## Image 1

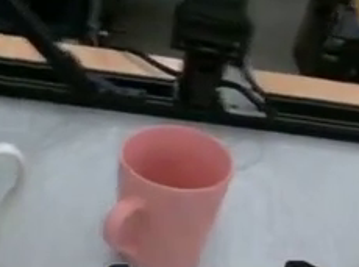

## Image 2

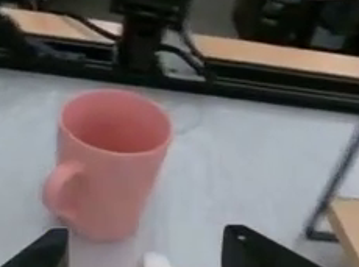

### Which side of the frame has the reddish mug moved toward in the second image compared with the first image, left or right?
Left.

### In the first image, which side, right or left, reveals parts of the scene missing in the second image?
Left.

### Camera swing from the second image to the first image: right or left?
Left.

